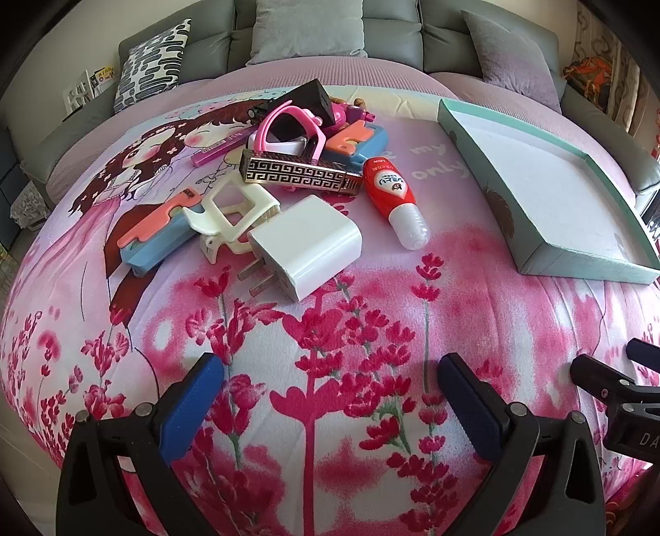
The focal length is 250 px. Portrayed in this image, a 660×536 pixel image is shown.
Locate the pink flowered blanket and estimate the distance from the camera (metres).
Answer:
(330, 330), 0.114 metres

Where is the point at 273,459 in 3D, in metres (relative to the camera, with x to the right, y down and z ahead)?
(-0.022, 0.071, 0.083)

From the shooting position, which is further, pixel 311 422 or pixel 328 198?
pixel 328 198

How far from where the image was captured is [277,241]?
0.114 meters

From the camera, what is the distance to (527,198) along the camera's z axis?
16.4 cm

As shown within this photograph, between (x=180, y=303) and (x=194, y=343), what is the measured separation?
28mm

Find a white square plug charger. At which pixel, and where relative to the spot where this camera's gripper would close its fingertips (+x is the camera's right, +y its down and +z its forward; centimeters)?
(305,245), offset (-1.0, -5.2, -1.8)

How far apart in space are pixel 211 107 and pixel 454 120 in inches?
13.79

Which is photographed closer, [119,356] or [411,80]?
[119,356]

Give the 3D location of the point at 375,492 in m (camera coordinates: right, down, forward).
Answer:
(0.018, 0.082, 0.074)

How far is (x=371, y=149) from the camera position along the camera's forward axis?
0.593 ft

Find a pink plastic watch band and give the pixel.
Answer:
[289,128]

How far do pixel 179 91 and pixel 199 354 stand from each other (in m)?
0.972

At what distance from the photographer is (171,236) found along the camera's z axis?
137mm

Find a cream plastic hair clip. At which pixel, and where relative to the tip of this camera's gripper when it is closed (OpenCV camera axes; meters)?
(230,210), offset (-0.056, -0.077, 0.004)

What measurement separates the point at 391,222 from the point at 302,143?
0.095 m

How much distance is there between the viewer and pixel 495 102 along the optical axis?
39.1cm

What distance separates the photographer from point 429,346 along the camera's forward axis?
0.356ft

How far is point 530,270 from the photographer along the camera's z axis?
121 mm

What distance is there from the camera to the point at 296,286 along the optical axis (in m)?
0.110

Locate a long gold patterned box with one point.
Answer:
(299, 177)

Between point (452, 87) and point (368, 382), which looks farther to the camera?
point (452, 87)
